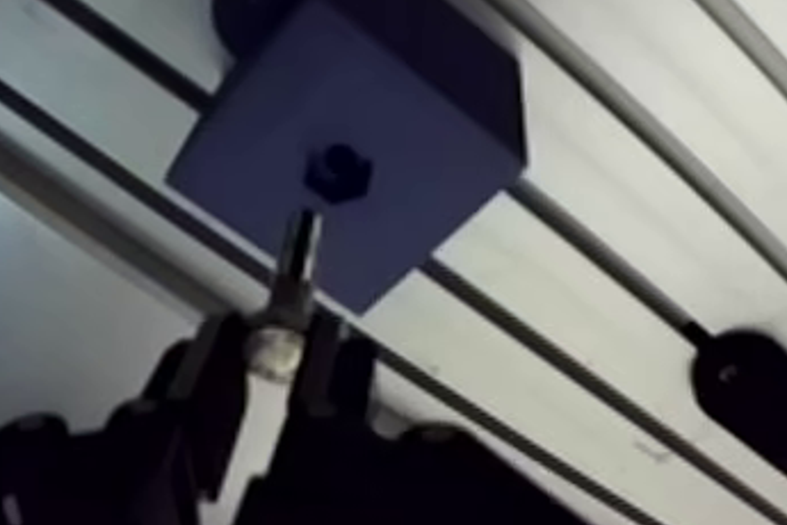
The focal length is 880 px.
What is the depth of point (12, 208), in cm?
32.5
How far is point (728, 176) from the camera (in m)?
0.314
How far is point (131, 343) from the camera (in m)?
0.364
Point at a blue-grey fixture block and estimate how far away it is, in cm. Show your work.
Pixel: (379, 76)
Endpoints: (252, 51), (478, 209)
Span in the image = √((478 - 252)² + (209 - 51)²) = 276 px
Real span ≈ 7.6 cm
Depth = focal length · real span / span in the image = 880 · 7.6 / 276 = 24.2 cm
